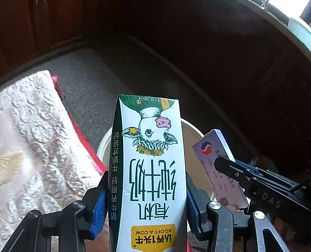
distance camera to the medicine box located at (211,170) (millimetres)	193
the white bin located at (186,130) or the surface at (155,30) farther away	surface at (155,30)
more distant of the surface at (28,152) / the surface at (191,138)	surface at (191,138)
